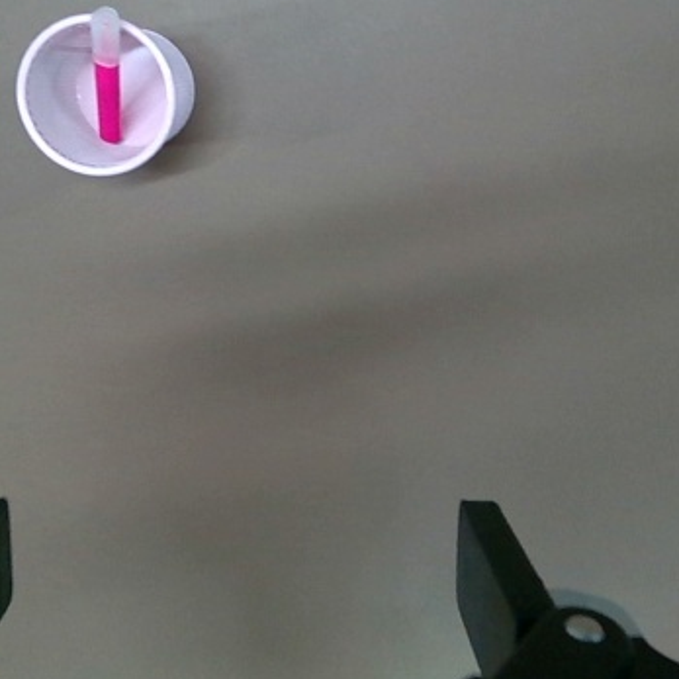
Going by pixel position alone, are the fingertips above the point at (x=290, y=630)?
Yes.
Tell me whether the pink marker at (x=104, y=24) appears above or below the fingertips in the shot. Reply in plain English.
In the shot, the pink marker at (x=104, y=24) is above the fingertips.
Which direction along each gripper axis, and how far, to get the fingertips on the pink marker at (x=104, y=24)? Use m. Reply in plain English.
0.089 m left, 0.150 m up and 0.261 m forward to get there.
